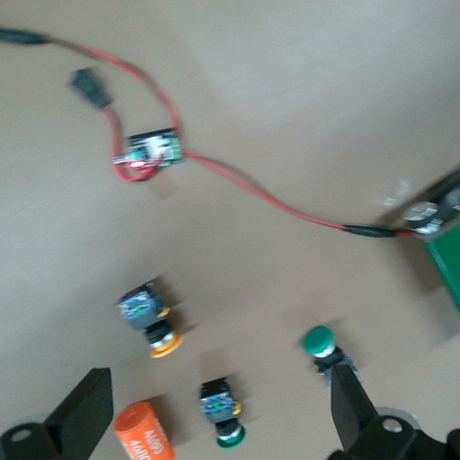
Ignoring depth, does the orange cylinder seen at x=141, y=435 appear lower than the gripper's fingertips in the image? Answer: yes
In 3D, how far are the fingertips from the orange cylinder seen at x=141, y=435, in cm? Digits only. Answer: 33.4
